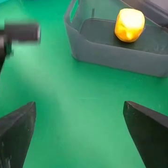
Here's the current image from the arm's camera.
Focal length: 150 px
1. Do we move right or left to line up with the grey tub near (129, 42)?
right
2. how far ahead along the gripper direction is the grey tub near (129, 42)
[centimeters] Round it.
22
